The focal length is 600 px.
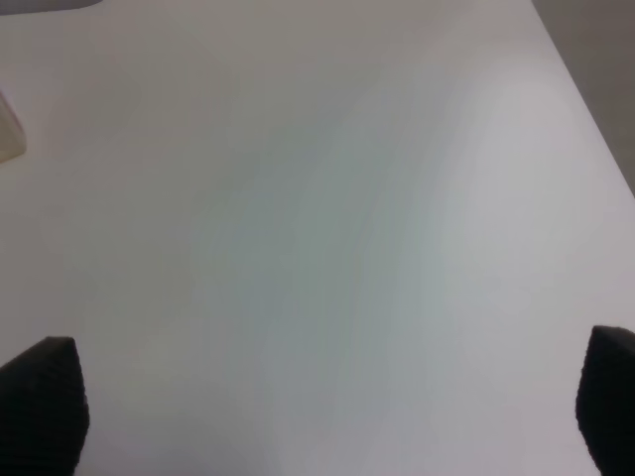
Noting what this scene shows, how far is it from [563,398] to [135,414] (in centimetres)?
24.6

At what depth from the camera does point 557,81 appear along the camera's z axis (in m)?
0.518

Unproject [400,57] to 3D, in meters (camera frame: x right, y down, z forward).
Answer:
(0.078, -0.168, 0.548)

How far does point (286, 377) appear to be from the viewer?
359 millimetres

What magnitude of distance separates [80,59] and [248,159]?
0.703 ft

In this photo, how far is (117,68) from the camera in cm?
55.1

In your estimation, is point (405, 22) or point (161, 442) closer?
point (161, 442)

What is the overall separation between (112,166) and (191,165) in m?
0.063

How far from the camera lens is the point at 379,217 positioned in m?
0.433

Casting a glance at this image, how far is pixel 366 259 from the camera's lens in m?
0.410

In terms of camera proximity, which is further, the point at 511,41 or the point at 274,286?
the point at 511,41

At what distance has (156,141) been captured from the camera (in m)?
0.491

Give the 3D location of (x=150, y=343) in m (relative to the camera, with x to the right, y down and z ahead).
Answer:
(-0.103, 0.064, 0.377)

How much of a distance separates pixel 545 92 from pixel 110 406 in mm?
416

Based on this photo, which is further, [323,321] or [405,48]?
[405,48]

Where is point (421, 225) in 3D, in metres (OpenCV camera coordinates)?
(0.076, -0.012, 0.427)

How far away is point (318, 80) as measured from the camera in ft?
1.744

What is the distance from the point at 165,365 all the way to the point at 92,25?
0.390 m

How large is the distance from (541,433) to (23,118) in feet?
1.528

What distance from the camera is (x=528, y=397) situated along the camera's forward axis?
0.347m

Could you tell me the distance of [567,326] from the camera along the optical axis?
37.4 cm
